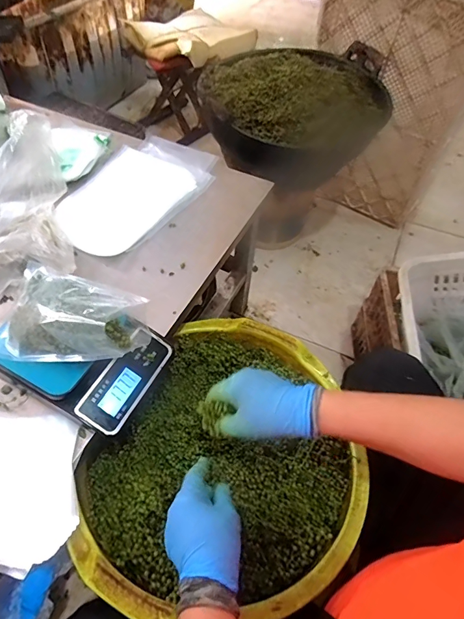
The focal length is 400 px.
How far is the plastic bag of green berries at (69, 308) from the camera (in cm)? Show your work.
Edge pixels: (7, 333), (150, 334)
Actual size ≈ 17.8 cm
Size in pixels = sqrt((150 - 7)^2 + (334 - 333)^2) = 143 px
Depth = focal length * actual size / size in pixels = 400 * 17.8 / 143 = 49.8 cm
